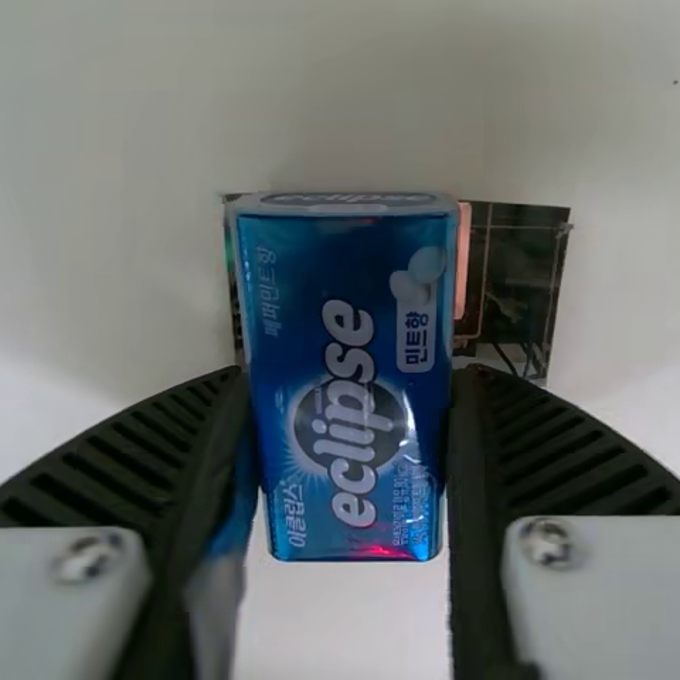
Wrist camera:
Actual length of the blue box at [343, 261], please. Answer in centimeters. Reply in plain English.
around 7.6cm
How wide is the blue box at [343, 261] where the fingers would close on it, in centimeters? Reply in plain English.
Roughly 3.8cm.
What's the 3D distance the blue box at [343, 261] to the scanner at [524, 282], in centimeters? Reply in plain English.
I'd say 4.2cm.
